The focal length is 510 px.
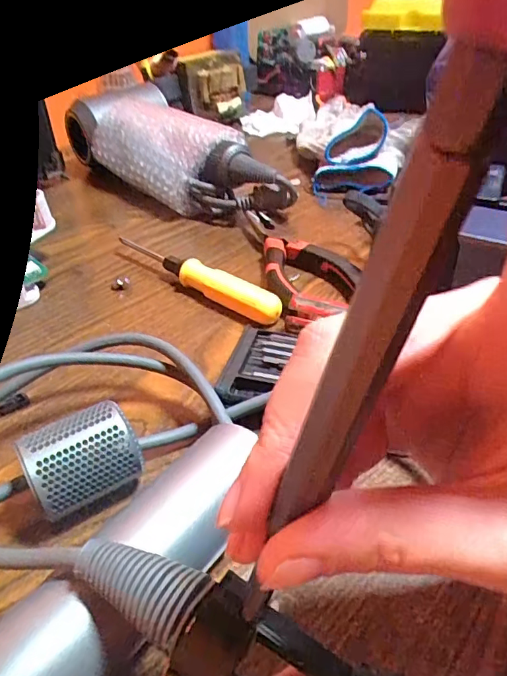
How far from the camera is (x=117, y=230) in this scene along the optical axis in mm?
445

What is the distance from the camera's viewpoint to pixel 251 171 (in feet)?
1.41

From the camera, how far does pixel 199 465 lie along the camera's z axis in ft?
0.70

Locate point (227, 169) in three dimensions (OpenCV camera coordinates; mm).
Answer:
(-22, -143, 439)

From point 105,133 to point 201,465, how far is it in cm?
40.3

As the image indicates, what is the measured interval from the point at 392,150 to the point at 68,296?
0.34 metres

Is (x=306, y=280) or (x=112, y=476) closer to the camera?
(x=112, y=476)

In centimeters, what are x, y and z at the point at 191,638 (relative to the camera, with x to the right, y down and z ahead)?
(-1.7, 8.0, 13.8)

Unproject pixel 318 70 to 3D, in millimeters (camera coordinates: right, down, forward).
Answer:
(101, -415, 798)

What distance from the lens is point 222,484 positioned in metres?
0.20

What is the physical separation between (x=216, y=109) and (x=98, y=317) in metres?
0.44

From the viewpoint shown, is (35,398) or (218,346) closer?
(35,398)

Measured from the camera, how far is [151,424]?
0.883ft

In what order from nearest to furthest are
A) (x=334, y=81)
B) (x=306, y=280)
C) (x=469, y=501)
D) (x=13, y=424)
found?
(x=469, y=501) → (x=13, y=424) → (x=306, y=280) → (x=334, y=81)

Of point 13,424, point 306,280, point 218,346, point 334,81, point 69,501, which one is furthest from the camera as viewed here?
point 334,81

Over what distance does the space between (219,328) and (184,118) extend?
0.25 meters

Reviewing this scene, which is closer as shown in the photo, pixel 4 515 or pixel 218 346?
pixel 4 515

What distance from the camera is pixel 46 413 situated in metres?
0.28

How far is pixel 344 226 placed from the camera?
1.433 feet

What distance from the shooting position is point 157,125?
0.48 meters

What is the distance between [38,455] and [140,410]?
0.243 feet

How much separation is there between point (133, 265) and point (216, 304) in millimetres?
87

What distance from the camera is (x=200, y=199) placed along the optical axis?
0.45 meters
